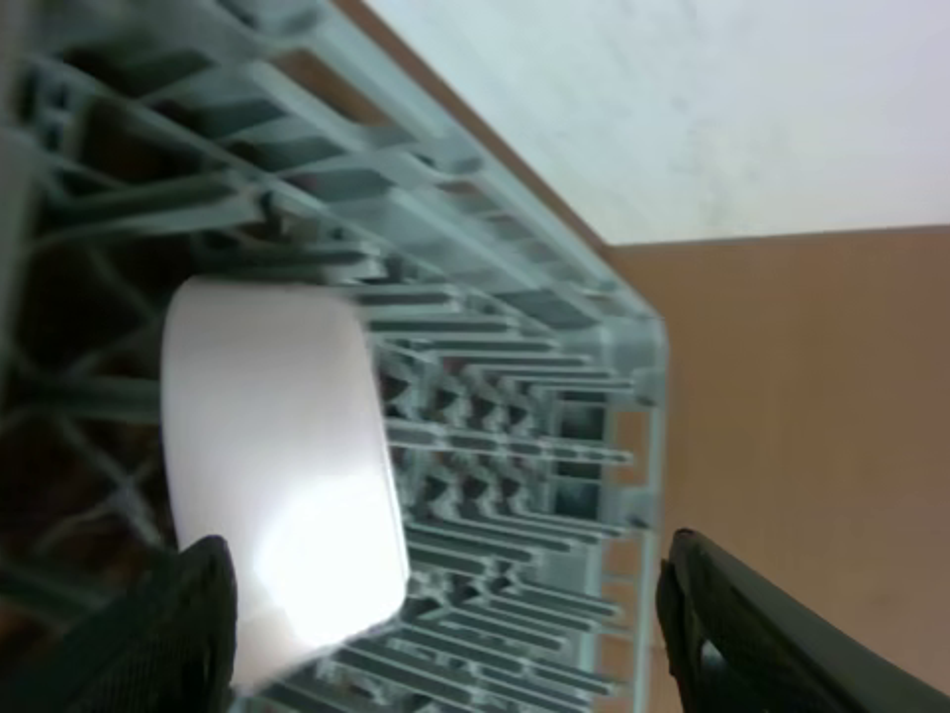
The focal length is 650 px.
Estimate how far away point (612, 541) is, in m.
0.506
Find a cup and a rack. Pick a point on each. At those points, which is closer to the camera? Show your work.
Cup: pixel (285, 456), depth ≈ 15.1 cm
Rack: pixel (483, 218), depth ≈ 29.9 cm
Compare the depths: 15.1 < 29.9
Answer: cup
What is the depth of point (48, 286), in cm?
19.8
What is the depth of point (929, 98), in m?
0.382
